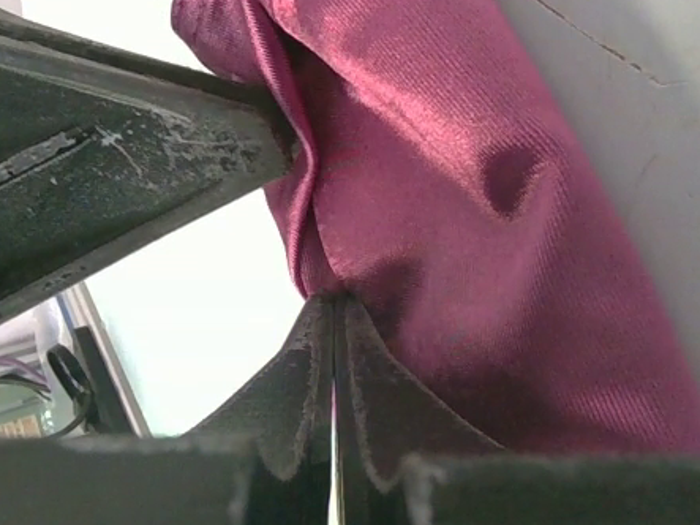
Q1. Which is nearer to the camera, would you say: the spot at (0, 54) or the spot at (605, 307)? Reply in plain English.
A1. Between the spot at (0, 54) and the spot at (605, 307), the one closer to the camera is the spot at (605, 307).

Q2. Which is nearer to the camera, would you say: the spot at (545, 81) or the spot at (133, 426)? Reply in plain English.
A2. Between the spot at (545, 81) and the spot at (133, 426), the one closer to the camera is the spot at (545, 81).

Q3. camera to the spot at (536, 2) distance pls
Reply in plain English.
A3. The spot at (536, 2) lies at roughly 9.7 cm from the camera.

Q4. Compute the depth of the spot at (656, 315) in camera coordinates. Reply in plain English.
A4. The distance from the camera to the spot at (656, 315) comes out to 8.9 cm.

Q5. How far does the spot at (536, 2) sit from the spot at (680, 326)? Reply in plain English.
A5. The spot at (680, 326) and the spot at (536, 2) sit about 4.9 cm from each other.

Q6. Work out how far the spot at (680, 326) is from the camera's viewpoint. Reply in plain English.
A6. Measured from the camera, the spot at (680, 326) is 9.0 cm away.

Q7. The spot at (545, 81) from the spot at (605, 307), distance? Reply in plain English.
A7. The estimated distance from the spot at (605, 307) to the spot at (545, 81) is 3.4 cm.

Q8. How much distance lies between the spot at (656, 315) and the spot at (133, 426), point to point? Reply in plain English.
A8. The estimated distance from the spot at (133, 426) to the spot at (656, 315) is 37.3 cm.

